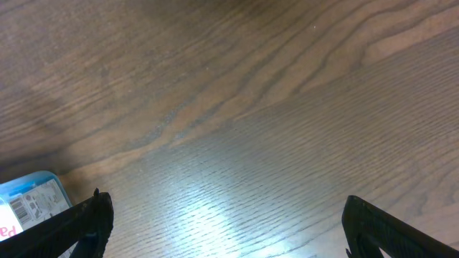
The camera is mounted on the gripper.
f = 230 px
- lateral gap from the gripper to the barcode at (16,204): left: 7 inches
- forward distance from the jaw tips along the tool axis to the barcode at (16,204): 3 inches
